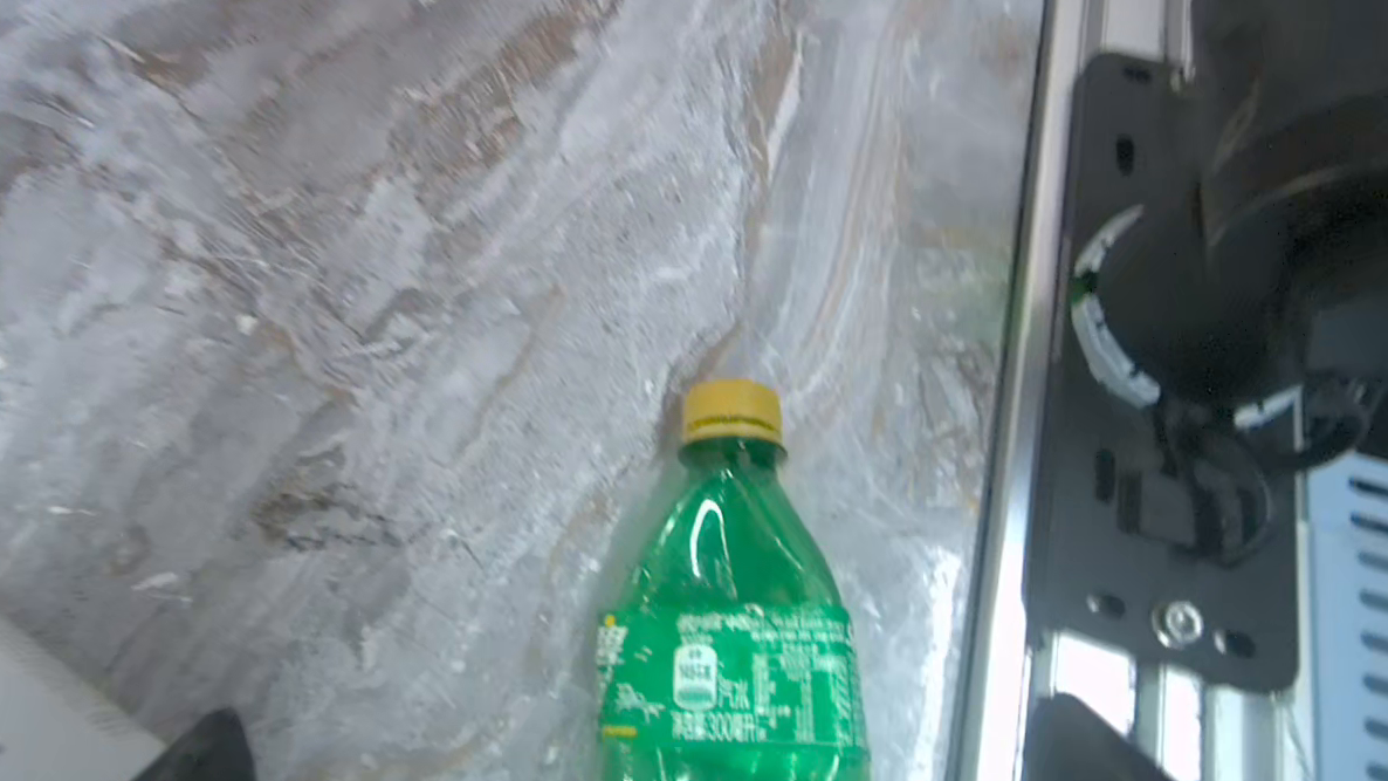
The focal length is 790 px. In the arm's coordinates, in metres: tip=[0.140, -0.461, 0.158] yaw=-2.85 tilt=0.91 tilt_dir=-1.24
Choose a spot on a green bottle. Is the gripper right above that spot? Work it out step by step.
Green bottle: pixel (735, 703)
Spot straight below the gripper: (652, 724)
Error right in the image ≈ 0.020 m
Error up in the image ≈ 0.004 m
Image right, in the arm's axes = (cos(yaw), sin(yaw)) = (cos(-2.85), sin(-2.85)) = (-0.958, -0.287)
Image up, in the arm's axes = (-sin(yaw), cos(yaw)) = (0.287, -0.958)
Move = error right · image right + error up · image up = 0.020 · (-0.958, -0.287) + 0.004 · (0.287, -0.958) = (-0.018, -0.010) m
Target = tip + move = (0.140, -0.461) + (-0.018, -0.010) = (0.122, -0.471) m
Distance to move = √((-0.018)² + (-0.010)²) = 0.021 m
Lined up (within 0.02 m)? 0.021 ≥ 0.02, so no
